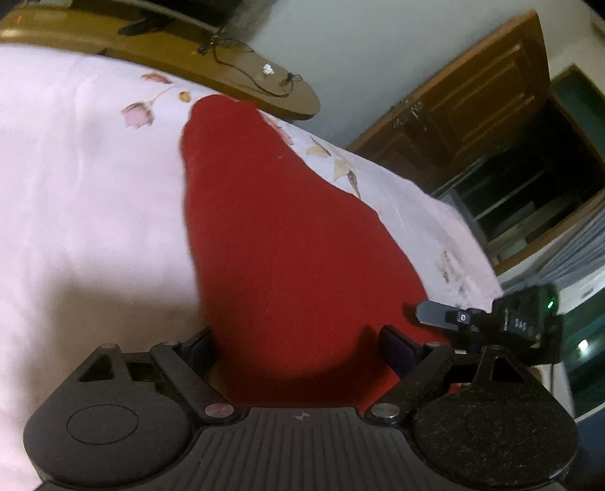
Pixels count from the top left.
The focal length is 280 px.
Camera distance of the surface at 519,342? 18 cm.
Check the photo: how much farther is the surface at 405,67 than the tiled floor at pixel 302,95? No tiled floor visible.
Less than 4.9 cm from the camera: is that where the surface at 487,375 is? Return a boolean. False
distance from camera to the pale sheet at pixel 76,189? 11 cm.
